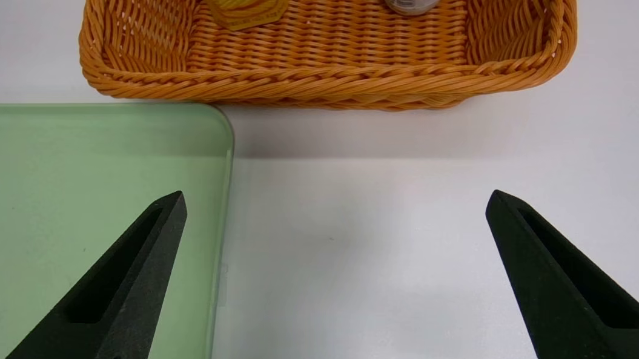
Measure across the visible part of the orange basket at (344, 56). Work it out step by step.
Physical size ≈ 28.8 cm
Edge pixels: (80, 55), (572, 55)
Size in the image = 572 - 80 = 492 px
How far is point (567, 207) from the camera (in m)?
0.276
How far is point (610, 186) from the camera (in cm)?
27.6
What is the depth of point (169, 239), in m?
0.104
